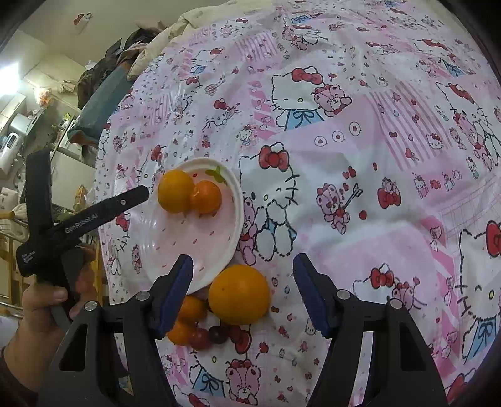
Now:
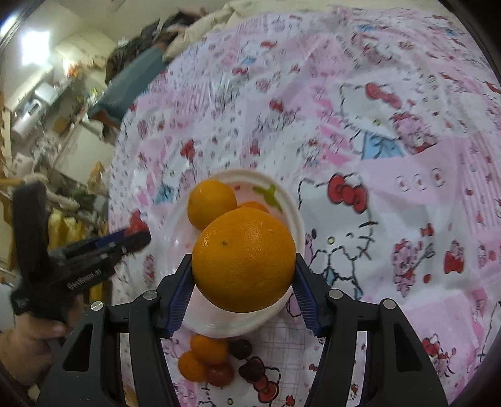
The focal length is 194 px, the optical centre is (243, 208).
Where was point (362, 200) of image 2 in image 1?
[285, 160]
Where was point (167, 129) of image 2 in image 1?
[138, 140]
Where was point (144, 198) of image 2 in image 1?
hidden
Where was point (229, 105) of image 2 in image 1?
[185, 110]
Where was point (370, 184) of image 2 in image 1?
[291, 147]
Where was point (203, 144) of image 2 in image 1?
[167, 147]
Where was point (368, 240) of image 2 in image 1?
[293, 190]
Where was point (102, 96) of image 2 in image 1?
[78, 119]
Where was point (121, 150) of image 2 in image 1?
[101, 165]
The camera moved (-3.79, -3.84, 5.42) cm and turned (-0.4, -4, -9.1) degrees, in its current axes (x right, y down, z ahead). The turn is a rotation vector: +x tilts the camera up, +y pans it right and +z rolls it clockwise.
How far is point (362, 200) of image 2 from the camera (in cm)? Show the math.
Same point in image 1: (285, 160)
Lens distortion: too large to triangulate
Depth ~ 15.3 cm
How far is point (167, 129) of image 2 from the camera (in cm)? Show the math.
Same point in image 1: (138, 140)
Lens distortion: too large to triangulate
Depth ~ 39.1 cm
